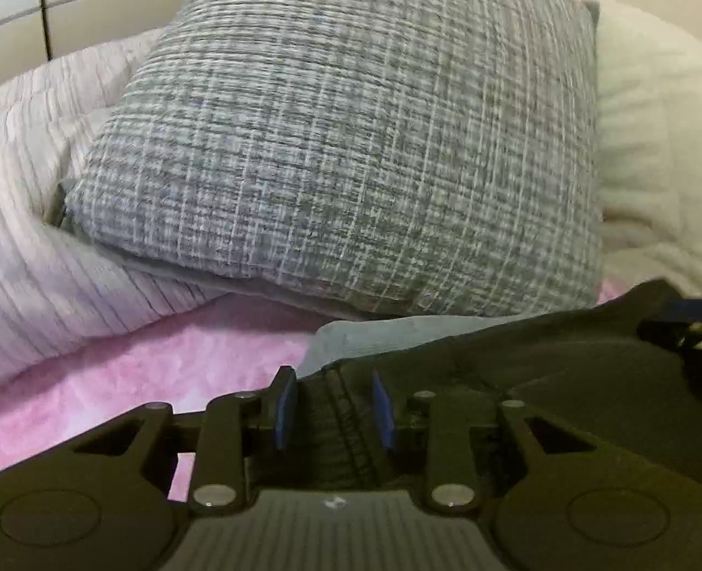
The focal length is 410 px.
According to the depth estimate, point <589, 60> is 27 cm from the camera.
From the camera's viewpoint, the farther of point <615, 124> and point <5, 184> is point <615, 124>.
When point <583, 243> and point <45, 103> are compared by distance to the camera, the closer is point <583, 243>.
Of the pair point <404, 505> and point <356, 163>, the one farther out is point <356, 163>.
